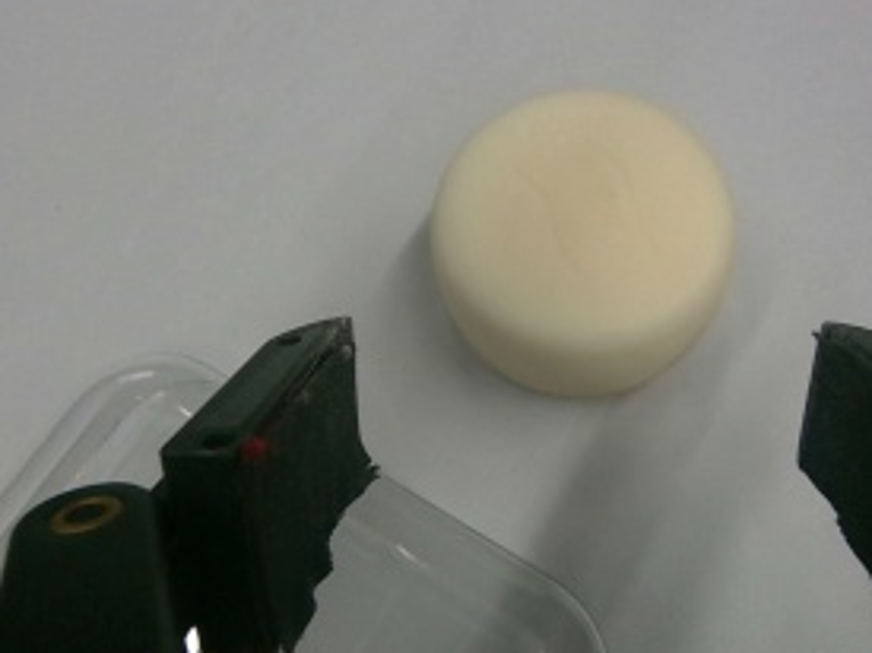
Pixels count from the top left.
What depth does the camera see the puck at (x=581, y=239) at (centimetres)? 13.8
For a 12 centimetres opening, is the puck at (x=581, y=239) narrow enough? Yes.
